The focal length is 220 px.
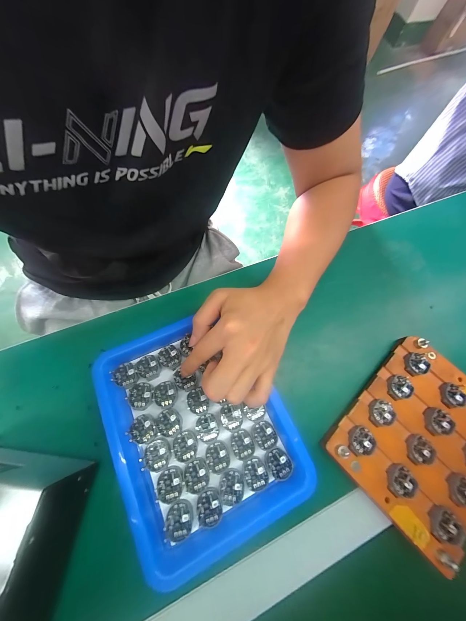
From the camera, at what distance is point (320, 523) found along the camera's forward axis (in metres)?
0.236

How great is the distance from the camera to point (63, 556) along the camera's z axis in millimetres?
192

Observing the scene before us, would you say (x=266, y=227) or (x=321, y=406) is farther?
(x=266, y=227)

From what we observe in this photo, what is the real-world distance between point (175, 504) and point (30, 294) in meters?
0.400

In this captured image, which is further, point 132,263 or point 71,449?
point 132,263

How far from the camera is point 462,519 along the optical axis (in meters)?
0.215

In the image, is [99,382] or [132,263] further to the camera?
[132,263]

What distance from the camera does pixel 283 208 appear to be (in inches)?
54.41

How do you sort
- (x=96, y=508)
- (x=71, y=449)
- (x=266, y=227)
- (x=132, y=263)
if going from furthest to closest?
(x=266, y=227), (x=132, y=263), (x=71, y=449), (x=96, y=508)

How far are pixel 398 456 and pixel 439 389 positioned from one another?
9.7cm

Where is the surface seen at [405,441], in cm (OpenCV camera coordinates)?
(18.8, 14.3, 23.9)

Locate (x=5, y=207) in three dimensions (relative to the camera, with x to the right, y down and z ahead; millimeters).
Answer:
(-252, -115, 244)

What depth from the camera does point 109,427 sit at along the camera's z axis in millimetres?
221

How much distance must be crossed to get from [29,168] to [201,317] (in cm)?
19.1

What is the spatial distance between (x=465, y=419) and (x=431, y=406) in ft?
0.128

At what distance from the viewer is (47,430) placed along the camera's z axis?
0.241 m

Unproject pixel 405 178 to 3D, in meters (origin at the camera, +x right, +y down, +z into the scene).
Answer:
(0.535, -0.408, 0.679)

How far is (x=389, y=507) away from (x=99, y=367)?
330 mm

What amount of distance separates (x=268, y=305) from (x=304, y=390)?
11.9 centimetres

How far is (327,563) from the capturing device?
221mm

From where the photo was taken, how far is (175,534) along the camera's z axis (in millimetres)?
204

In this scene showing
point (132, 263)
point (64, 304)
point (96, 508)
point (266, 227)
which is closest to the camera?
point (96, 508)

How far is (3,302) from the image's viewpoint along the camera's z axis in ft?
3.460
